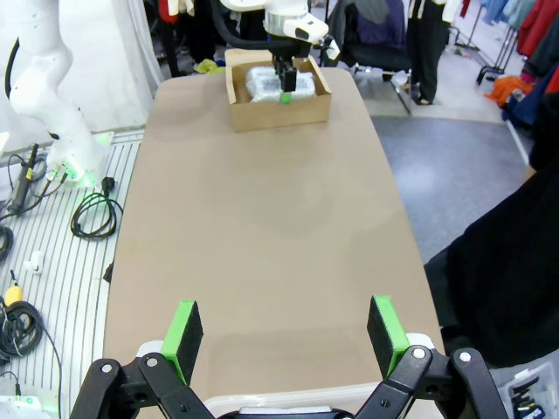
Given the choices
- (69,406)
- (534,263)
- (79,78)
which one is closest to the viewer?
(534,263)

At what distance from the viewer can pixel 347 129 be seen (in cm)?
76.9

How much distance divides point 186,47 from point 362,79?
1588mm

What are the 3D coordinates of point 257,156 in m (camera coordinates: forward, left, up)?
(0.715, 0.052, 0.135)

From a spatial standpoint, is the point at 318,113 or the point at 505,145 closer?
the point at 318,113

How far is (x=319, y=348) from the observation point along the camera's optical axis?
1.592ft

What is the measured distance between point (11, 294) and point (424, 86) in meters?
2.686

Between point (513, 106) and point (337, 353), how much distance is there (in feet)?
10.233

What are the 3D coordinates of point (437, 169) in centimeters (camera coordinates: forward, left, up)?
(195.0, -105.3, 31.2)

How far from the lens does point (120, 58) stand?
5.155 feet

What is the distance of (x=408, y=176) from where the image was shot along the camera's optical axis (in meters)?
1.903

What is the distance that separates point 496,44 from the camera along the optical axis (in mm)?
3238

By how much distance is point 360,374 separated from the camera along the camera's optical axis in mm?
460

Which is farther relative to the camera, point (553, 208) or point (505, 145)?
point (505, 145)

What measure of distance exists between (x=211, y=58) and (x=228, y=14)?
1.028 meters

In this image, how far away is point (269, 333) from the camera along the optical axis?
0.500 m

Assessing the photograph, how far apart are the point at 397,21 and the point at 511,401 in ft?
8.402

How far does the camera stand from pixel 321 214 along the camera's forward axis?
0.629 m

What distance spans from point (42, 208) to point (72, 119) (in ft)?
1.012

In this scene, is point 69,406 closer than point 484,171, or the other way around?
point 69,406

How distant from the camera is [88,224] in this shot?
76.9 centimetres

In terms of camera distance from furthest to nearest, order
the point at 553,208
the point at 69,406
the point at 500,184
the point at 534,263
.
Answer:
the point at 500,184 > the point at 69,406 > the point at 534,263 > the point at 553,208

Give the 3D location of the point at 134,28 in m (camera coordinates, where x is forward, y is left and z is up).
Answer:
(1.599, 0.910, 1.172)
